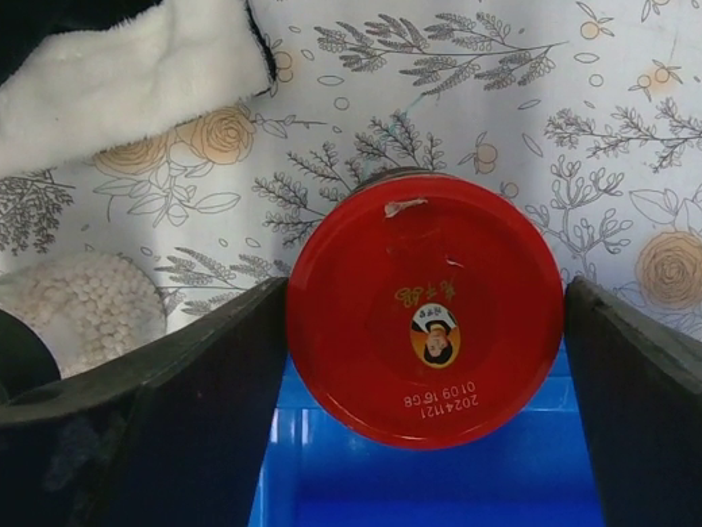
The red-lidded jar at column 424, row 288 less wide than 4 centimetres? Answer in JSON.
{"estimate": false}
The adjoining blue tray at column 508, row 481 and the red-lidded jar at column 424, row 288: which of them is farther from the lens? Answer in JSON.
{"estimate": "adjoining blue tray"}
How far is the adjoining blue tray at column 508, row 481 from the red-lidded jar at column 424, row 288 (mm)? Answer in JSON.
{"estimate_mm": 190}
